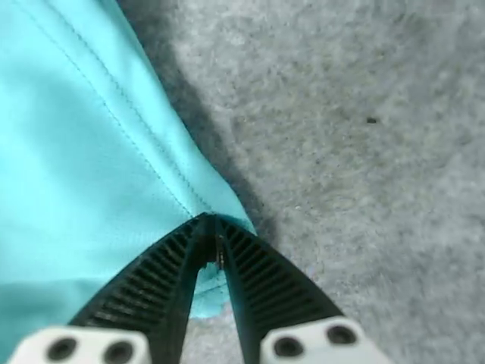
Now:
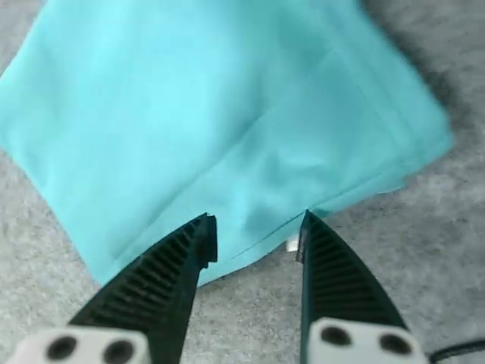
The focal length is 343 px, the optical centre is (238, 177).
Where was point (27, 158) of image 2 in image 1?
out of view
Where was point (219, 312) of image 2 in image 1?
out of view
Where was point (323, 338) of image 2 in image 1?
on the gripper
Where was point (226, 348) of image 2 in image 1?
out of view
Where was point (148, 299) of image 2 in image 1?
on the gripper
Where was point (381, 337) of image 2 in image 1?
on the gripper
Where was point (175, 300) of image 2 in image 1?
on the gripper
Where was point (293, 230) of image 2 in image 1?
hidden
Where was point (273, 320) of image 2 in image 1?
out of view
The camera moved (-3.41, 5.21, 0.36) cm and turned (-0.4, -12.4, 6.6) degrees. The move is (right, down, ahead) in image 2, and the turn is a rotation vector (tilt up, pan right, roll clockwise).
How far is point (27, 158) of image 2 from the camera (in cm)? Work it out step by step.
In image 1: out of view, so can't triangulate
Estimated depth ≈ 22.5 cm
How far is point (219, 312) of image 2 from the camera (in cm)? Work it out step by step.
In image 1: out of view, so can't triangulate
Estimated depth ≈ 20.4 cm
